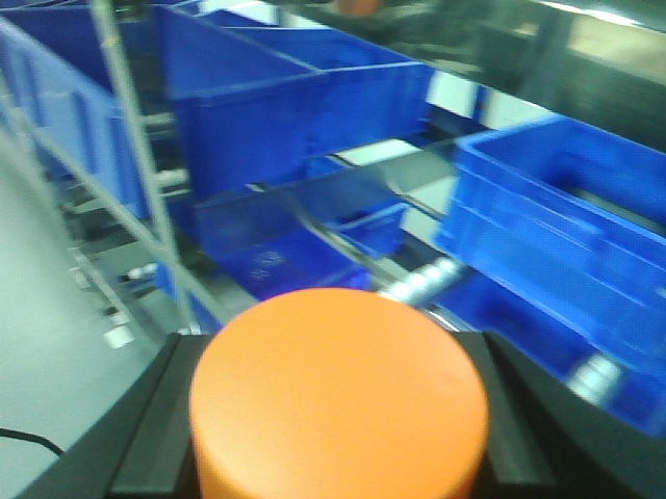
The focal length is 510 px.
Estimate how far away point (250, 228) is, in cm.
77.7
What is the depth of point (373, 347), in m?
0.090
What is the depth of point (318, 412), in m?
0.079
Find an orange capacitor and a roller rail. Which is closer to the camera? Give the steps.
Orange capacitor: at (339, 394), depth ~ 8.1 cm
Roller rail: at (427, 280), depth ~ 72.0 cm
Depths: 8.1 < 72.0
Answer: orange capacitor
